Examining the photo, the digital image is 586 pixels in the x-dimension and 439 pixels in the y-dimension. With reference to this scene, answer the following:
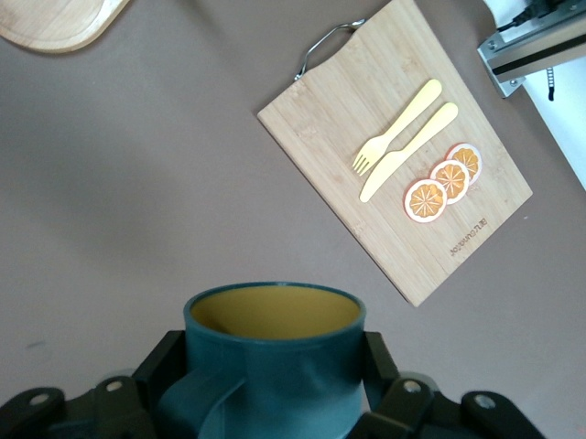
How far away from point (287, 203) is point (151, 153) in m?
0.167

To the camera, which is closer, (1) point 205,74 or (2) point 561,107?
(1) point 205,74

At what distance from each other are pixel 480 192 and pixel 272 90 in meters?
0.309

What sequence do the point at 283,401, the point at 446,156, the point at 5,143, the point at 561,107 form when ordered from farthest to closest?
the point at 561,107 > the point at 446,156 > the point at 5,143 > the point at 283,401

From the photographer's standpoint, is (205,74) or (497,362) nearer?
(205,74)

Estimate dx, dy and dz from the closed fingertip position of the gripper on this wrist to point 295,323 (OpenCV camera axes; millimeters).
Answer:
(10, -11, 17)

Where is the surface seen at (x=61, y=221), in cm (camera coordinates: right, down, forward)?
(-25.5, -0.2, 38.3)

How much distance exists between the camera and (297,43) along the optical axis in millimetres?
418

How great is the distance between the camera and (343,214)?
1.449ft

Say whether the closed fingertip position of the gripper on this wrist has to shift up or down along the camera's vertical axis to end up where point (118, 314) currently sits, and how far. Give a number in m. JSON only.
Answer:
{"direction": "down", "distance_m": 0.043}

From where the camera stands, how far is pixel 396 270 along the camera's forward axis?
46.9 cm

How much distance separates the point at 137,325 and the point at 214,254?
12.1 centimetres

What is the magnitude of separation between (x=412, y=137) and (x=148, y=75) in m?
0.319

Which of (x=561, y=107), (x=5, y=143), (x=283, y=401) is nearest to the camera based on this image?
(x=283, y=401)

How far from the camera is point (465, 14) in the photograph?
461mm

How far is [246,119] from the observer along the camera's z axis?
41.6 cm

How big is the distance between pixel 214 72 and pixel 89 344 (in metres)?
0.343

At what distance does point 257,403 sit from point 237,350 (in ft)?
0.065

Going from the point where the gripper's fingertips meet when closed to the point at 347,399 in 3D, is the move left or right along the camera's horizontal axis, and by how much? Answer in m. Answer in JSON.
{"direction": "right", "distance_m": 0.030}

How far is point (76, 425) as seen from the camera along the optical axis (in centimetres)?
10.0

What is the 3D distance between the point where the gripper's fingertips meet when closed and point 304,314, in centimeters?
2.7

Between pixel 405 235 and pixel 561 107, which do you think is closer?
pixel 405 235

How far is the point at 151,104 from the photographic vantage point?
39.0cm

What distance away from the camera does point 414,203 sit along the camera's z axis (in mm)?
457

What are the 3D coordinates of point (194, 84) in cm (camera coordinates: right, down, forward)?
(-11.4, -15.6, 39.8)

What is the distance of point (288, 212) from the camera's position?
17.37 inches

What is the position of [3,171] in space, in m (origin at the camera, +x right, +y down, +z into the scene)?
(-0.303, -0.054, 0.364)
